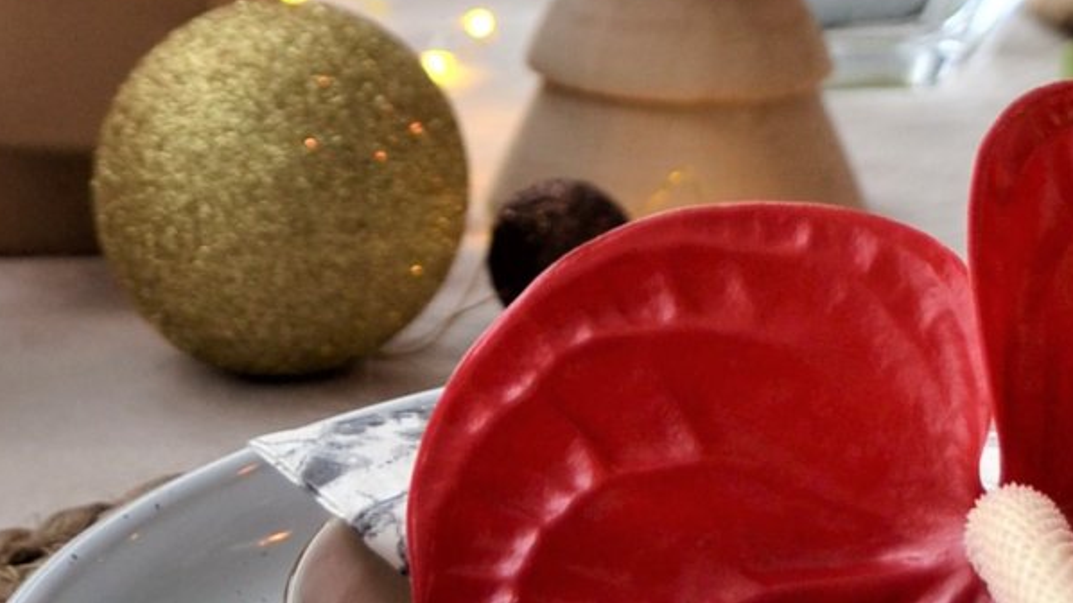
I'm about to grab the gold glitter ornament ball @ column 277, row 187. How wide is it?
roughly 2.3 in
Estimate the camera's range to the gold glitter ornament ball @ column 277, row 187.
That's 32.3 in.
